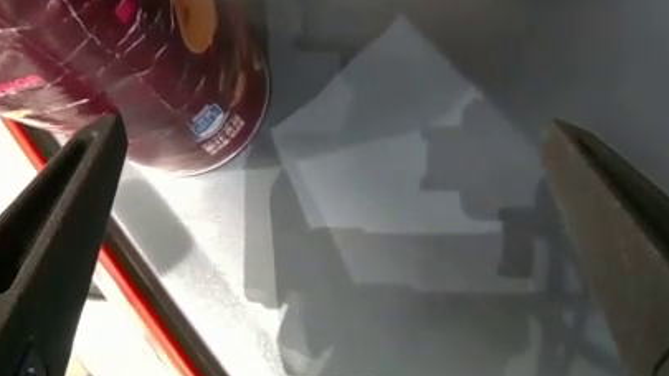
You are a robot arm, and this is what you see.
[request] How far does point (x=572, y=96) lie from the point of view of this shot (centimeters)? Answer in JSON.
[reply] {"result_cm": 22.2}
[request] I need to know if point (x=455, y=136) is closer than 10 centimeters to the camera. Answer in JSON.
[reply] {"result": false}
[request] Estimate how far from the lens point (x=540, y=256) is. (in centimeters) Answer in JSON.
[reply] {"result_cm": 21.3}
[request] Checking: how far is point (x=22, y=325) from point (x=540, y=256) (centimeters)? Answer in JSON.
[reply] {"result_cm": 18.5}
